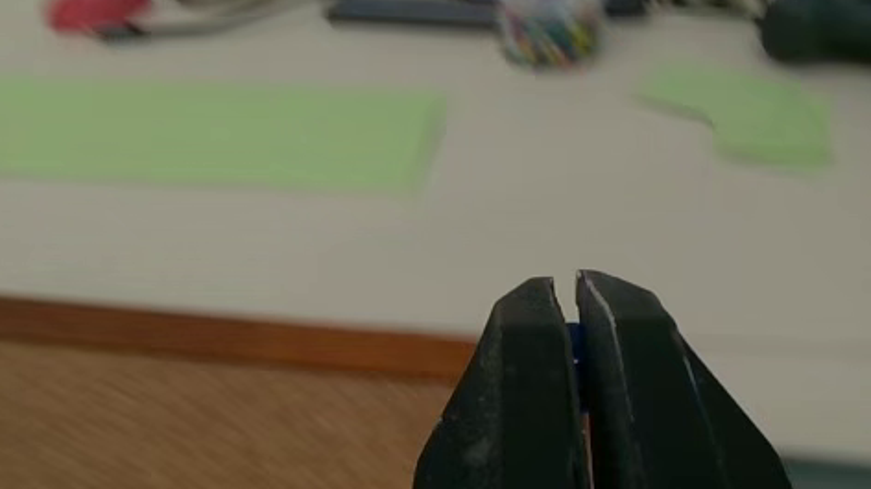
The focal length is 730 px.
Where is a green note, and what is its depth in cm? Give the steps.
Pixel: (770, 122)
Endpoints: (639, 97), (829, 134)
Size in the image = sqrt((829 - 639)^2 + (134 - 97)^2) = 194 px
Actual size: about 10.0 cm
Depth = focal length * actual size / size in the image = 730 * 10.0 / 194 = 37.6 cm
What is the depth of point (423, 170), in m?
0.342
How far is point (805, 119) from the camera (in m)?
0.384
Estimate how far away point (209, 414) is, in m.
0.212
